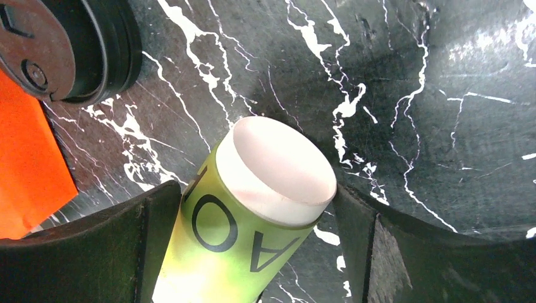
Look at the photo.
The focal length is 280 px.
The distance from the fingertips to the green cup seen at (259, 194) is 3.7 cm.
